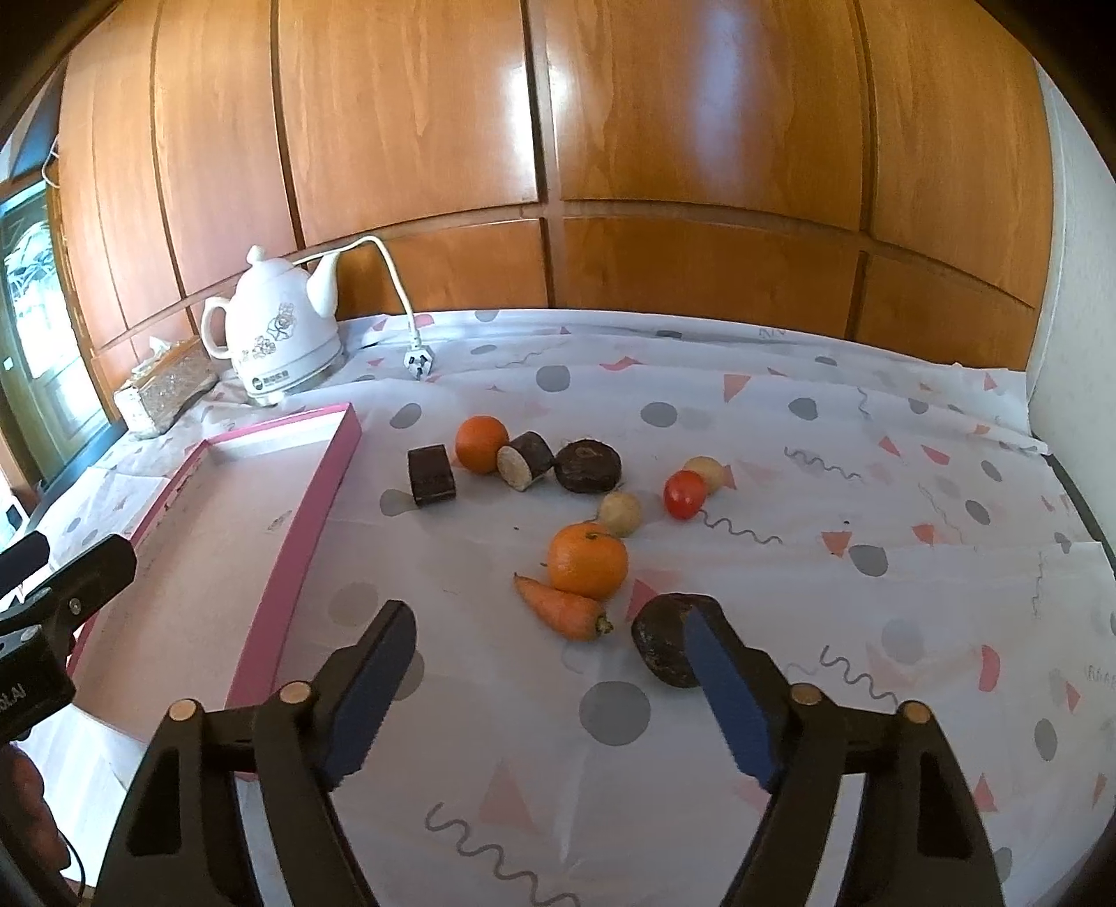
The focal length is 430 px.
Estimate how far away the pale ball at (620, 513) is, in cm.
24.8
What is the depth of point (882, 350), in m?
0.40
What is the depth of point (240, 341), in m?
0.39
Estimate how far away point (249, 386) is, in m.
0.43
